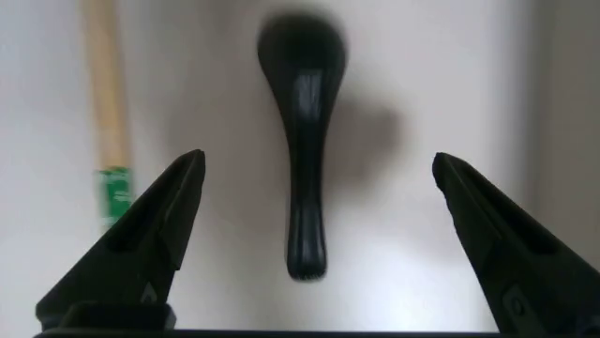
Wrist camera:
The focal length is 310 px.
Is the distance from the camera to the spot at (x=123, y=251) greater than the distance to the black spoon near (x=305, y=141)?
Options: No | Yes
No
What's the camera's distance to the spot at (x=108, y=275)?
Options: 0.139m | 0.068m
0.068m
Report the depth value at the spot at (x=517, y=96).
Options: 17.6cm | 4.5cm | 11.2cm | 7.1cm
17.6cm
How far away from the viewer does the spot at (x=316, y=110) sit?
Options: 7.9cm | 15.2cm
15.2cm
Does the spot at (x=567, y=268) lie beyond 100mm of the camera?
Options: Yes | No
No
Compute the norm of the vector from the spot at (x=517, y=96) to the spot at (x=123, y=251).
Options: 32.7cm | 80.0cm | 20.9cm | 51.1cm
20.9cm
